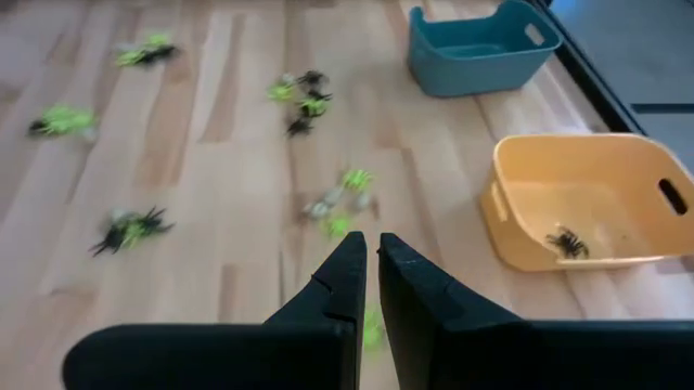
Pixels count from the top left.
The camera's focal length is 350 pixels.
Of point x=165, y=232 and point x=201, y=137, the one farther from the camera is point x=201, y=137.
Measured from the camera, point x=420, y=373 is 3 in away.
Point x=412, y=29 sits 15 in from the camera.
